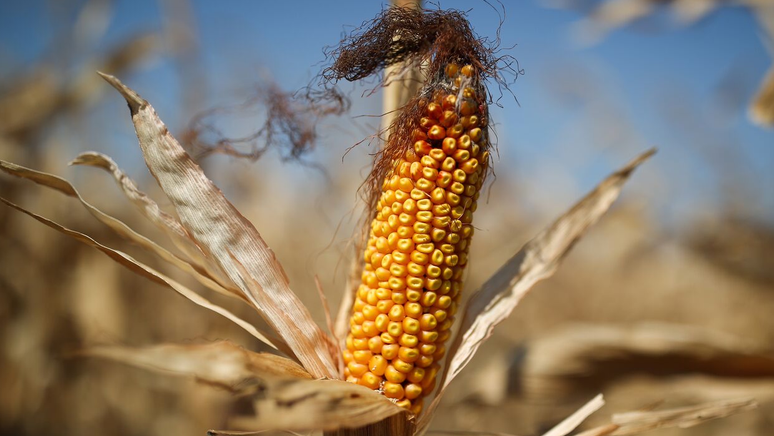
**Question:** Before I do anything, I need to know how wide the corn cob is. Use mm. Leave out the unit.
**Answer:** 50

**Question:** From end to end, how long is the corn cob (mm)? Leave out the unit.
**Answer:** 170

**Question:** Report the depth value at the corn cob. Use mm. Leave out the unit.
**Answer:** 301

